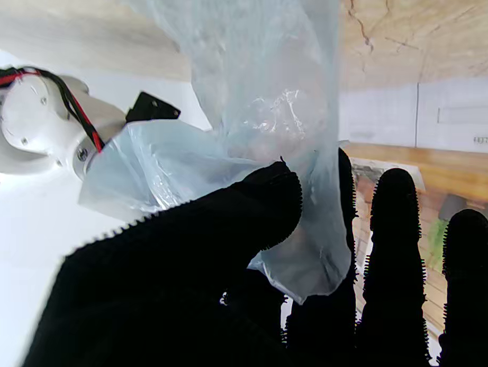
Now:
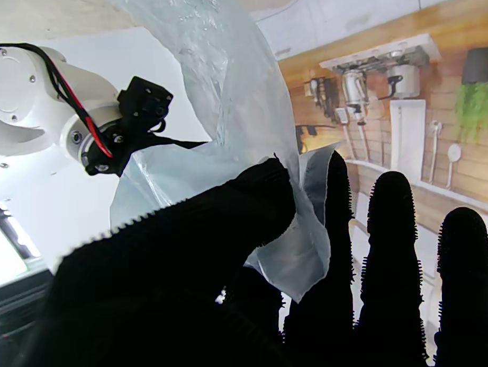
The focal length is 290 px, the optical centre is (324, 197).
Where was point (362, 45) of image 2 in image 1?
[362, 154]
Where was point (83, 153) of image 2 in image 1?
moved
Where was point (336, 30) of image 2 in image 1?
[342, 134]
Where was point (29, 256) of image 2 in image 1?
out of view
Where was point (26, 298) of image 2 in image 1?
out of view
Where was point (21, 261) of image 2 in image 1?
out of view
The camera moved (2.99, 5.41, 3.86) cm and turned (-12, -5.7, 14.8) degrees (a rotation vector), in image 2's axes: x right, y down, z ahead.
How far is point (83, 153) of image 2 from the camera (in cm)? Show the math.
Match in image 1: it moved, so can't triangulate
Depth ≈ 29.1 cm
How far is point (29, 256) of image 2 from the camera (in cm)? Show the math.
Match in image 1: out of view, so can't triangulate
Depth ≈ 378.8 cm
